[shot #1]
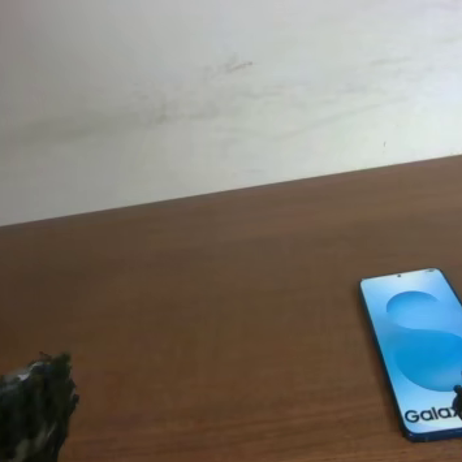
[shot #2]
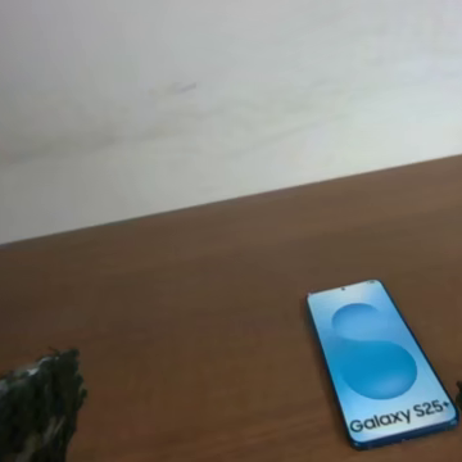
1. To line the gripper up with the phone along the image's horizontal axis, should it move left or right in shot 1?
Right.
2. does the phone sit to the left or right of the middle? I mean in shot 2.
Right.
